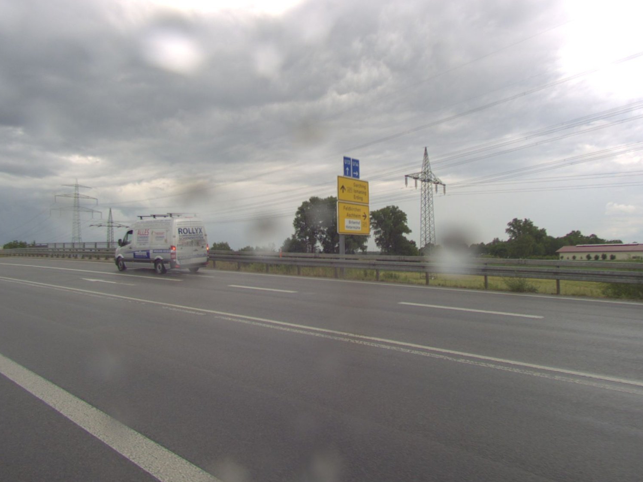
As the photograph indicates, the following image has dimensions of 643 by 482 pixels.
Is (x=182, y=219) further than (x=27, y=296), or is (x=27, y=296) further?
(x=182, y=219)

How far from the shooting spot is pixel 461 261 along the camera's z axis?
46.5 ft

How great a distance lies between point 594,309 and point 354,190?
463 inches

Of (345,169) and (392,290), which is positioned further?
(345,169)

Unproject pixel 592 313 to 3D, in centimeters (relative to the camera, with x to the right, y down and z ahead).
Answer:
(524, 137, 857)

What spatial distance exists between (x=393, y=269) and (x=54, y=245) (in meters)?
36.3

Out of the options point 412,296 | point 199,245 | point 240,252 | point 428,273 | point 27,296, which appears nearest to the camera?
point 412,296

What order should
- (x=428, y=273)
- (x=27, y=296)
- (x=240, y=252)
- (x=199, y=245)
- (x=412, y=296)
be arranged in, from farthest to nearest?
(x=240, y=252), (x=199, y=245), (x=428, y=273), (x=27, y=296), (x=412, y=296)

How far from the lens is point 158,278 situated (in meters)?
17.7

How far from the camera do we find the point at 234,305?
33.0ft

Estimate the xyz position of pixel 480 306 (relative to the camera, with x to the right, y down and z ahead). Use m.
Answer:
(3.55, 1.43, 9.76)

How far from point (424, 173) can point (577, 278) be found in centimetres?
6950

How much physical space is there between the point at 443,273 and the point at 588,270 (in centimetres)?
404

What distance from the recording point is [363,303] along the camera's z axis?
10364 mm

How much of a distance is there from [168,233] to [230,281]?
4.13m

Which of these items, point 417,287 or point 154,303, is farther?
point 417,287

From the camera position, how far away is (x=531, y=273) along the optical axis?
12.7 m

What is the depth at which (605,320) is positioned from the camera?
796 centimetres

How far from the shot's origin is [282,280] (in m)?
16.3

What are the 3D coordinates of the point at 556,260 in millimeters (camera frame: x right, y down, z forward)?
(6653, 538, 12505)

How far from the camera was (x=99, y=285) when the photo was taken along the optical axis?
50.4ft

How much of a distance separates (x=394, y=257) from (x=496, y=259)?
3533 mm

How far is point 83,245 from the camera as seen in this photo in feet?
114
